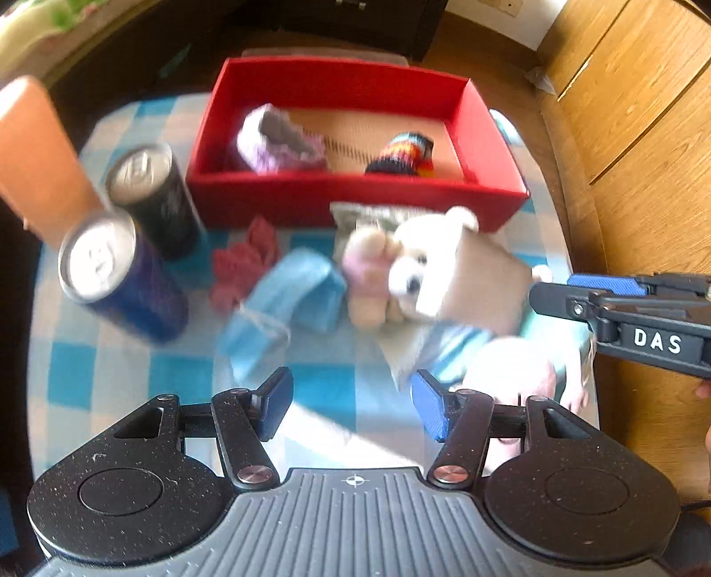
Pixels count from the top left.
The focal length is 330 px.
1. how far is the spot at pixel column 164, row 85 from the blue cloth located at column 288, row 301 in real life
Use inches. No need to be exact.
That's roughly 35 inches.
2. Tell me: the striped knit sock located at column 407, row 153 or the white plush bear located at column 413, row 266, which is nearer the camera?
Looks like the white plush bear.
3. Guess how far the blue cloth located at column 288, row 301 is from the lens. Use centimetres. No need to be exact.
I'd say 21 centimetres.
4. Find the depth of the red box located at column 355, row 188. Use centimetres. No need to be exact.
23 centimetres.
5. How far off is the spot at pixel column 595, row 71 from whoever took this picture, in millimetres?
570 millimetres or so.
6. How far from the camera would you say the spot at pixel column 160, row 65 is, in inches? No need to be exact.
Approximately 18 inches.
